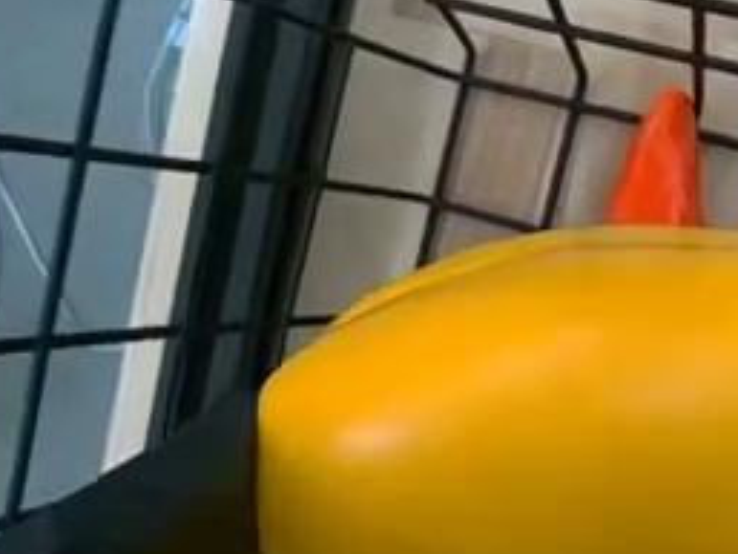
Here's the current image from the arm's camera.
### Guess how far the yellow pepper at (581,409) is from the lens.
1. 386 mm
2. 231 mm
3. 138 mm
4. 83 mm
4

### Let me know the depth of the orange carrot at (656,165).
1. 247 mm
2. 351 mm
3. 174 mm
3

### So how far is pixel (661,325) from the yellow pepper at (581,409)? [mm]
11 mm

